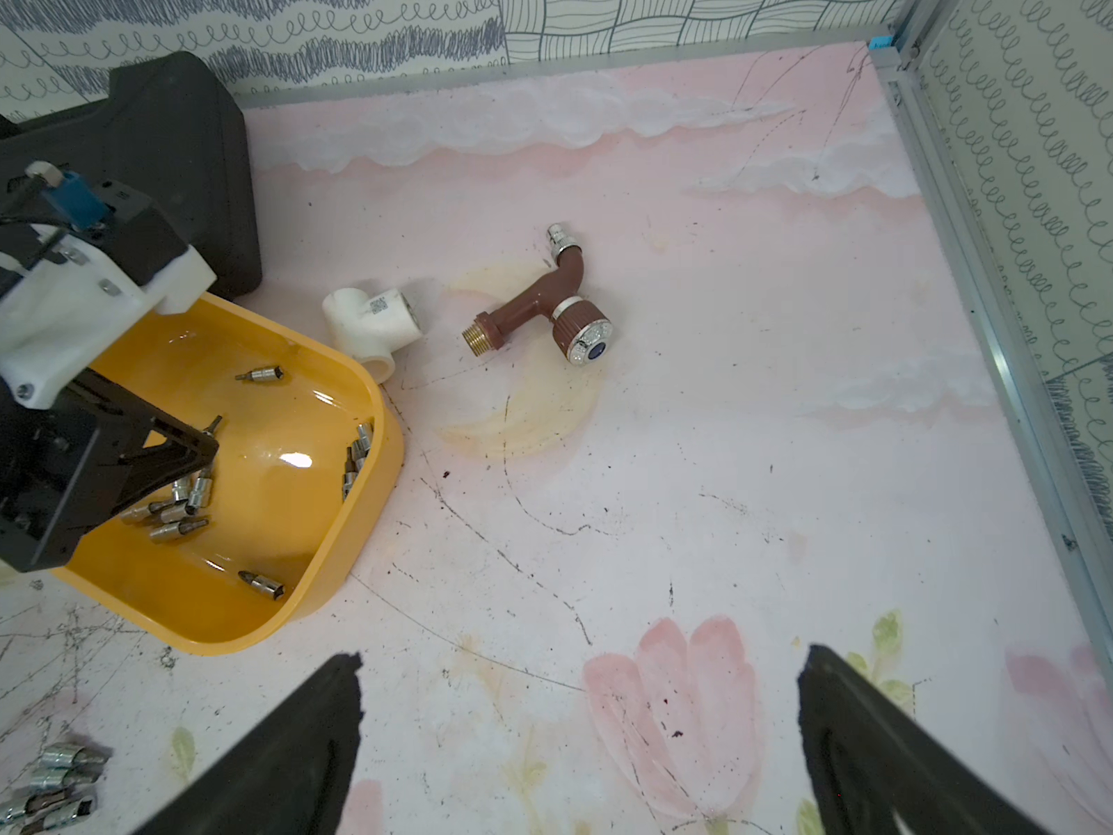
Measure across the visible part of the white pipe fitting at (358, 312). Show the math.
Physical size ≈ 6.1 cm
Edge pixels: (333, 291), (401, 347)
Apparent size = √((401 − 333)² + (347 − 291)²) = 88 px
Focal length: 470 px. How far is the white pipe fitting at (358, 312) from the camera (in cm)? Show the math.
Distance = focal length × physical size / apparent size = 470 × 6.1 / 88 = 32.6 cm
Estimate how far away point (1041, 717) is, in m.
0.270
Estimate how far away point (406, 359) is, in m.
0.352
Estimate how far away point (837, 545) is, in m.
0.302
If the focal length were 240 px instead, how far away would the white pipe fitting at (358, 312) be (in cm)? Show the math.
Distance = focal length × physical size / apparent size = 240 × 6.1 / 88 = 16.6 cm
